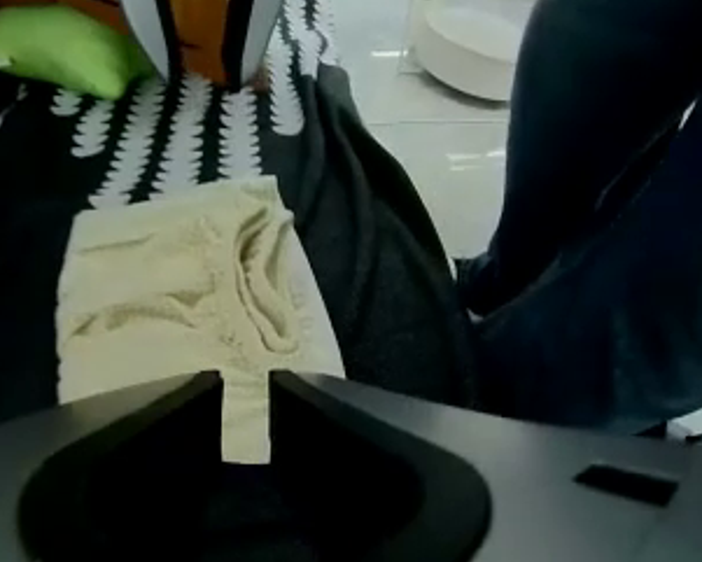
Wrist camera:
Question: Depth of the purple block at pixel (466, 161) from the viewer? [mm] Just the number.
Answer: not in the image

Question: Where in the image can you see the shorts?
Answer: (185, 283)

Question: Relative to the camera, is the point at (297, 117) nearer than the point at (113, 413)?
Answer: no

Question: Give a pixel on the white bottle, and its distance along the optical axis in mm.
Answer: not in frame

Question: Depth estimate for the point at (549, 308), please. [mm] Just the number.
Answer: 332

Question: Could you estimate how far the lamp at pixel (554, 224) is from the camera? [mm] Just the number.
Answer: not in this picture

